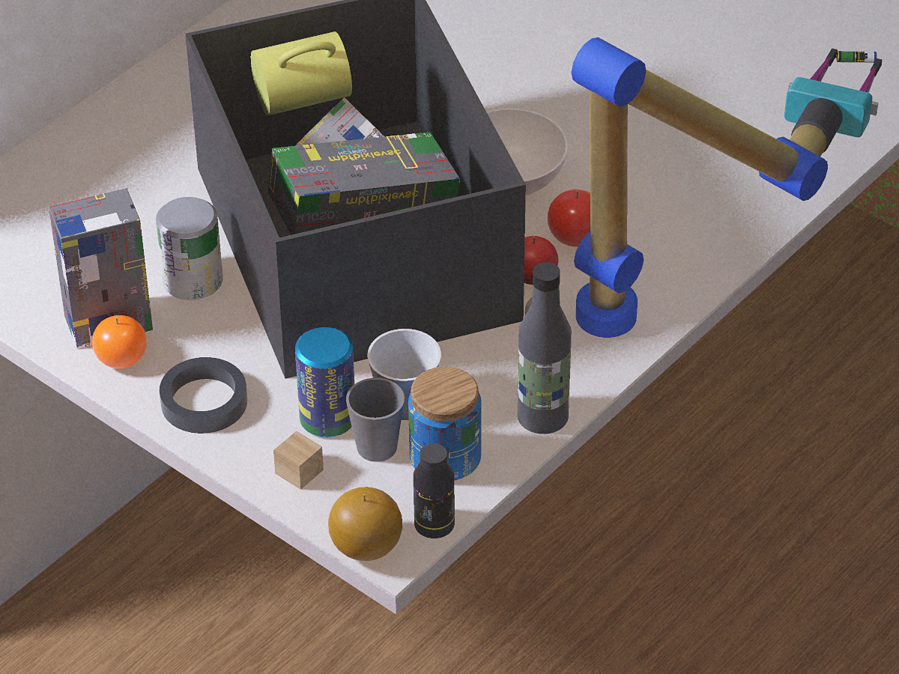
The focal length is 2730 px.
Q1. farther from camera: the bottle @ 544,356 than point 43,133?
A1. Nope.

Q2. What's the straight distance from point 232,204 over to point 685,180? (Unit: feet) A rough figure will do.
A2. Roughly 2 ft in a straight line.

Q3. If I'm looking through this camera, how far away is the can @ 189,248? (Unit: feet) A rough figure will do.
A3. Depth: 11 ft.

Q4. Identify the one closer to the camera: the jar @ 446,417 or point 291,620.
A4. The jar @ 446,417, I think.

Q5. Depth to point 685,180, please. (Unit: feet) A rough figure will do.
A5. Around 11 ft.

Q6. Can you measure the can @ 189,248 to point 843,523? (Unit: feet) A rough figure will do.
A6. About 4 ft, straight-line.

